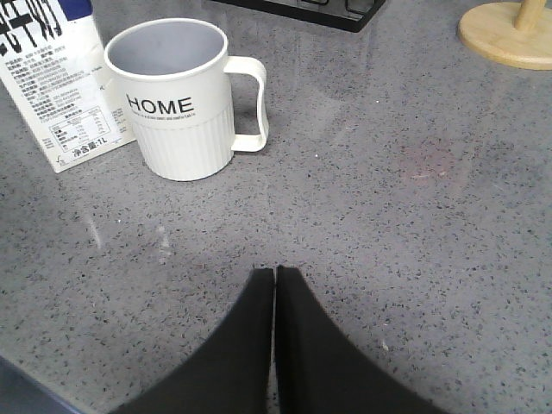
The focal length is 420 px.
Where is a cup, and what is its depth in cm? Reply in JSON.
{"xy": [171, 65], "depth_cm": 34.3}
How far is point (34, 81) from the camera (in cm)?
29.0
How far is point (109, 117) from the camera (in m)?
0.342
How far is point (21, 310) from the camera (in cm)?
26.5
